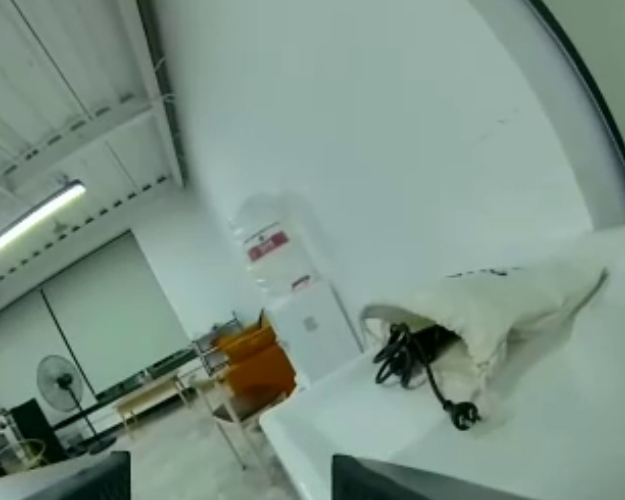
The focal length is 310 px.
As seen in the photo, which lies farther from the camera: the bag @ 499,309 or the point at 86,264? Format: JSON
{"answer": "point at 86,264"}
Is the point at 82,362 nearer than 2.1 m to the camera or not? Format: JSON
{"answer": false}
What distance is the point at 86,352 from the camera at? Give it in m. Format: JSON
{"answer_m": 3.09}
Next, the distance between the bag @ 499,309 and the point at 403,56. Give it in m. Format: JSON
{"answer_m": 0.49}
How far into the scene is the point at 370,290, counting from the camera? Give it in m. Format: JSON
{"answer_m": 1.12}
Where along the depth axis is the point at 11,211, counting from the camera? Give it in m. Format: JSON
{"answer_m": 2.22}
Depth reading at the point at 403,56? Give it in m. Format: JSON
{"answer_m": 0.57}
